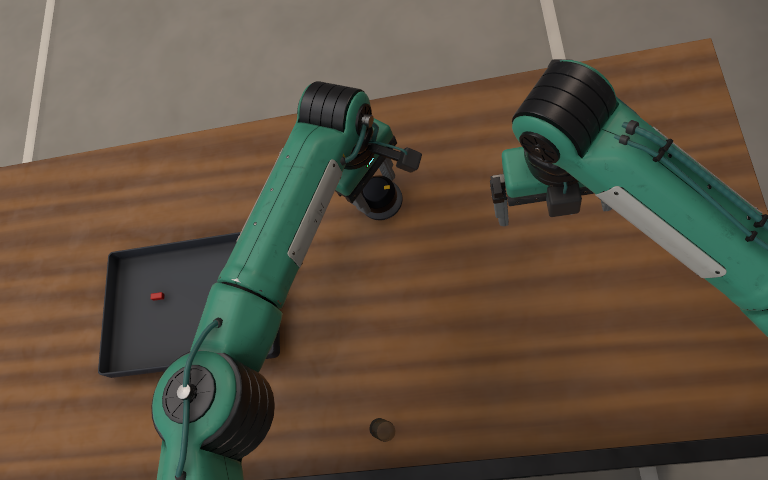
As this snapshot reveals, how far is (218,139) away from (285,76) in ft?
4.007

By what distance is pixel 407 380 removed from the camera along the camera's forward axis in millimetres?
922

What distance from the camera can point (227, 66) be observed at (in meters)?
2.359

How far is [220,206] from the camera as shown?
1.087 meters

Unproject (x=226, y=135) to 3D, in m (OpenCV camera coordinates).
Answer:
(-0.273, -0.181, 1.137)

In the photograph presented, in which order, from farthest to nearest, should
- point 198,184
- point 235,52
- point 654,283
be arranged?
point 235,52
point 198,184
point 654,283

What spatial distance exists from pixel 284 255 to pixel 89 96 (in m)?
2.061

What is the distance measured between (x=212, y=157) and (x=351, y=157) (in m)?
0.434

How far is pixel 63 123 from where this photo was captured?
2417 mm

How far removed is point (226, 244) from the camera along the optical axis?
3.462ft

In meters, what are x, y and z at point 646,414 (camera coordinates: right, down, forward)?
(0.338, 0.225, 0.845)

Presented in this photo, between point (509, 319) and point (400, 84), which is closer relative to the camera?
point (509, 319)

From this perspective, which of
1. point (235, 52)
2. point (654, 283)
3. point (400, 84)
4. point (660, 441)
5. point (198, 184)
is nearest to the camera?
point (660, 441)

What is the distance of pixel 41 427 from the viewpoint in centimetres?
100.8

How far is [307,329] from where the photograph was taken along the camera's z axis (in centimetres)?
97.9

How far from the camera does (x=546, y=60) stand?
210.5 centimetres

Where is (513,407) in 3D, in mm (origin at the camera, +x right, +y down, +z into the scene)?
(174, 225, 881)

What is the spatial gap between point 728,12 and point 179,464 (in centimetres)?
211.7

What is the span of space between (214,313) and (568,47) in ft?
5.779

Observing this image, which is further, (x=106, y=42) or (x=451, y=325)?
(x=106, y=42)

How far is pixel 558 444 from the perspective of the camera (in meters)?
0.853

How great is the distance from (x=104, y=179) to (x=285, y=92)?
1191mm

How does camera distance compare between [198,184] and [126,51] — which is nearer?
[198,184]
